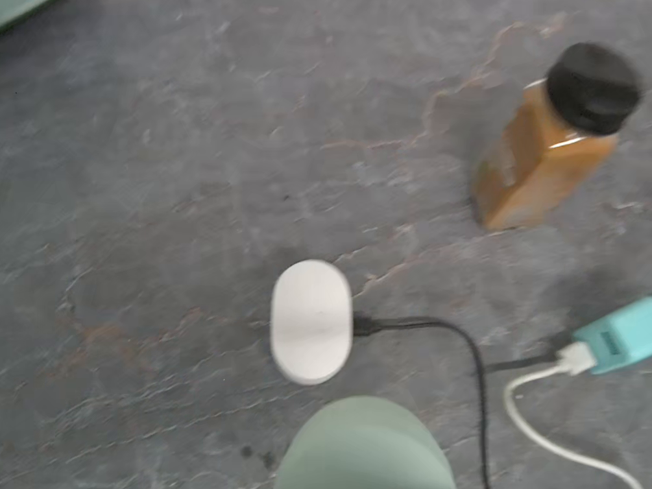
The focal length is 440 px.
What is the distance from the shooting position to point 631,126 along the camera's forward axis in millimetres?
330

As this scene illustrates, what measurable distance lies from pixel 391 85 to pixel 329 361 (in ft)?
0.672

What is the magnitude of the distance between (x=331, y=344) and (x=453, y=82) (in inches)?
8.72

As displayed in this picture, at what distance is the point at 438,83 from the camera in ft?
1.081

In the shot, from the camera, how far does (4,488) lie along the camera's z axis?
0.205m

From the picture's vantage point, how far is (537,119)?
0.211 metres

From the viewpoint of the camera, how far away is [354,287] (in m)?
0.256

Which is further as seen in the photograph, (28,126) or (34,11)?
(34,11)

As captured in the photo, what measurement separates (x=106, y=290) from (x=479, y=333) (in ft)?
0.690

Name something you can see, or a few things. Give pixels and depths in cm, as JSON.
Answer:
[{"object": "table", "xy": [47, 274], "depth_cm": 24.7}, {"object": "loose adapter", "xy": [627, 334], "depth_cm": 21.5}, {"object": "green headset case", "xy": [364, 470], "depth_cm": 8.1}, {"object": "jar", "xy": [552, 139], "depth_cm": 20.7}]

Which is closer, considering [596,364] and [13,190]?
[596,364]

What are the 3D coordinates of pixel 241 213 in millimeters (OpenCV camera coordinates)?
(-50, -17, 271)

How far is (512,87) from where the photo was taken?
0.335 meters

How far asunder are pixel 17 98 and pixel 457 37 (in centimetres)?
31.2

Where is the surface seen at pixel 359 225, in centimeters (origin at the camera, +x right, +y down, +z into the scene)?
(2.2, -1.0, 27.4)

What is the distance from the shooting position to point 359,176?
28.9cm

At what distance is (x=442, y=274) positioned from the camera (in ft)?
0.866

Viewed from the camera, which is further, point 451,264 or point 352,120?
point 352,120
